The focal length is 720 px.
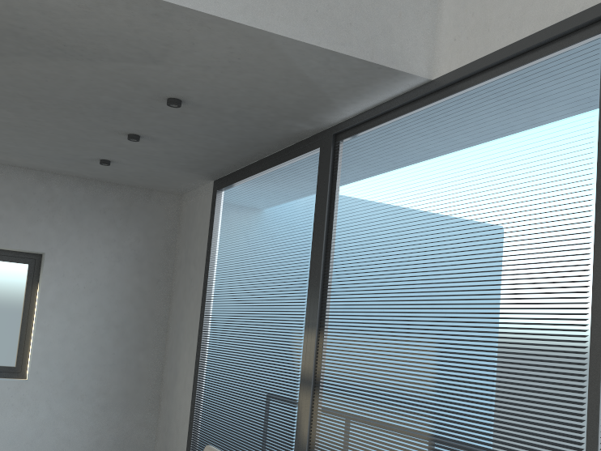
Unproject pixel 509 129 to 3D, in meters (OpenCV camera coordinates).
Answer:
(0.84, -0.39, 2.90)

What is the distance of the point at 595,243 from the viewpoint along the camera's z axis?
2380mm

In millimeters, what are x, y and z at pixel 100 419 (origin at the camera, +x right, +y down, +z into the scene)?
(-1768, 1708, 6299)

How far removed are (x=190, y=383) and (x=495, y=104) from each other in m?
3.77

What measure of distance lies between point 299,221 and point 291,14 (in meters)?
1.65

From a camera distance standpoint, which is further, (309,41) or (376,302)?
(376,302)

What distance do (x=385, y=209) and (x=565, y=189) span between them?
3.99 ft

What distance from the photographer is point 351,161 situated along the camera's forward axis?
399 cm

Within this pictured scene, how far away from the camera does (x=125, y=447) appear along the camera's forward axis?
6.37m

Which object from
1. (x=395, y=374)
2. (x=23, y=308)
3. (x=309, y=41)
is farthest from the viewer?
(x=23, y=308)

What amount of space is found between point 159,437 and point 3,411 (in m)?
1.33

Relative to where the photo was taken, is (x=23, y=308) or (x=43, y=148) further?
(x=23, y=308)

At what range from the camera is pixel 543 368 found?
253cm

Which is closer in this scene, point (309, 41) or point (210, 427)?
point (309, 41)

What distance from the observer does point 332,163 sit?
4.20m

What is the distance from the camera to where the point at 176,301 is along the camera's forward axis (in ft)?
21.3

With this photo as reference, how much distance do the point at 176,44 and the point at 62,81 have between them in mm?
958

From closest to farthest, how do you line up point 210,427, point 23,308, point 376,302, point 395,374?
point 395,374, point 376,302, point 210,427, point 23,308

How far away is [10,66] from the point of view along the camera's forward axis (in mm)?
3737

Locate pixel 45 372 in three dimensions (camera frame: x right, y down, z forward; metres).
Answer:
(-2.18, 1.26, 6.14)

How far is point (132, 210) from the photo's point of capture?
21.7 ft

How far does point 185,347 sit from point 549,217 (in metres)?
4.08

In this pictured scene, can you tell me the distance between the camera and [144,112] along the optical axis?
4.30 metres
